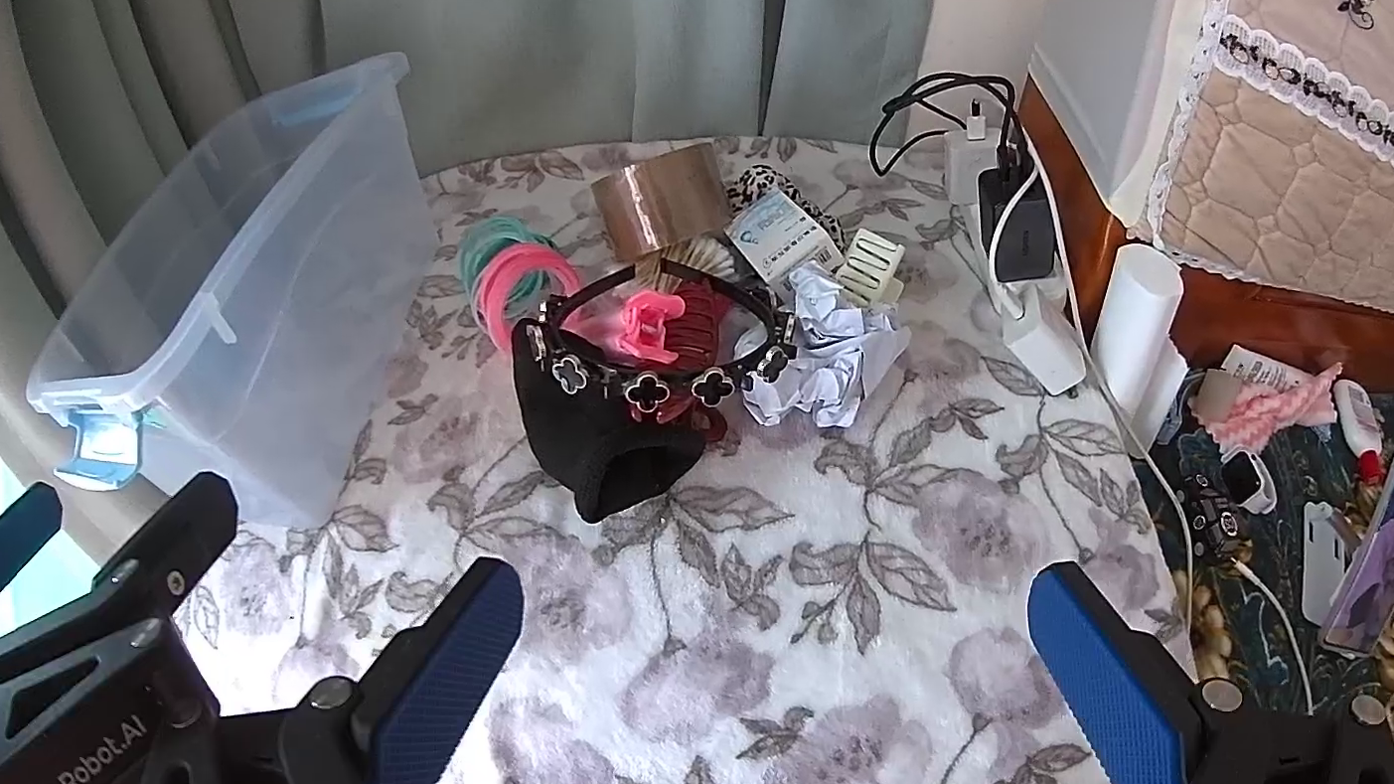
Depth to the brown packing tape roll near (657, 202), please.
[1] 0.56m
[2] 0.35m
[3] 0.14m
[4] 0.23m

[2] 0.35m

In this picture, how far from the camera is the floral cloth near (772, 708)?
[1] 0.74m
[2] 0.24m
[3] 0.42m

[2] 0.24m

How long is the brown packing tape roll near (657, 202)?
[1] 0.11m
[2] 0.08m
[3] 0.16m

[2] 0.08m

